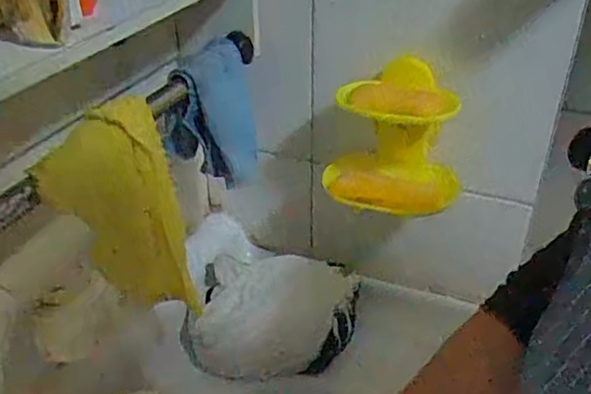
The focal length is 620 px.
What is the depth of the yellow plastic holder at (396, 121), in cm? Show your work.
Edge pixels: (405, 55), (406, 216)
Physical size ~ 15.3 cm
Size in the image = sqrt((406 - 405)**2 + (216 - 55)**2) = 161 px
Depth = focal length * physical size / size in the image = 620 * 15.3 / 161 = 58.9 cm
